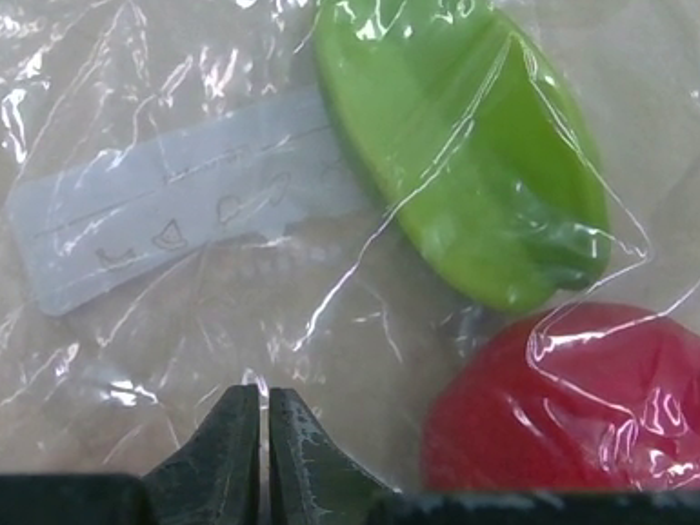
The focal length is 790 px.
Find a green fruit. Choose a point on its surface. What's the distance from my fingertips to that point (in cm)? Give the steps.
Where the fingertips would meet: pixel (263, 397), depth ~ 14.6 cm
Green fruit: pixel (451, 102), depth ~ 16.9 cm
Ahead = object depth - fingertip depth = 16.9 - 14.6 = 2.3 cm
Right of the fingertips ~ 4.0 cm
Down from the fingertips ~ -5.7 cm
Total distance = sqrt(ahead**2 + right**2 + down**2) = sqrt(2.3**2 + 4.0**2 + (-5.7)**2) = 7.3 cm
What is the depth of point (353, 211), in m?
0.21
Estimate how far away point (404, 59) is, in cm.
17.3
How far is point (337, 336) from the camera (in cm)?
21.3
